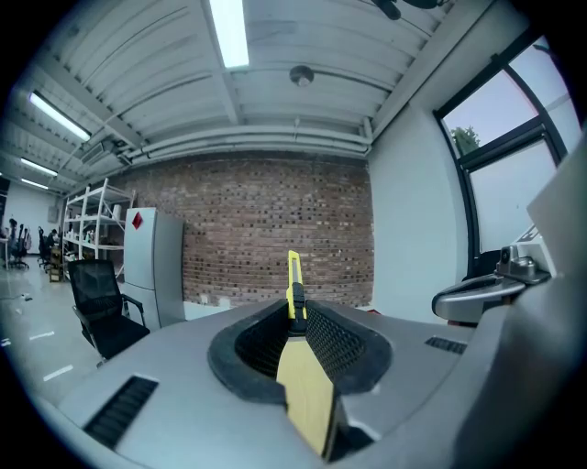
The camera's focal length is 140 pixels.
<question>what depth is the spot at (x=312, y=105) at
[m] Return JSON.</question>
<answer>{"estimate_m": 1.3}</answer>
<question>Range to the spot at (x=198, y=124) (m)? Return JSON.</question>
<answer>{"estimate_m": 1.4}</answer>
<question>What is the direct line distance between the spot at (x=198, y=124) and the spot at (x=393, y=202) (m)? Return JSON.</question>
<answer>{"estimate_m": 2.8}</answer>
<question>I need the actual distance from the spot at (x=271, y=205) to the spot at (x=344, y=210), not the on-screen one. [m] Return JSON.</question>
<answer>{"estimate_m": 1.0}</answer>
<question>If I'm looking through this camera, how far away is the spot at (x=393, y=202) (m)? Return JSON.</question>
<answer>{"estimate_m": 1.4}</answer>
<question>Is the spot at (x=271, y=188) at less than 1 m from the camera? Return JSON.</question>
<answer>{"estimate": false}</answer>
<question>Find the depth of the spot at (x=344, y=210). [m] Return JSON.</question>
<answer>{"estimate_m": 1.8}</answer>
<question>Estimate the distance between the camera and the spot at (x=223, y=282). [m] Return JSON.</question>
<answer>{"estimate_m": 1.6}</answer>
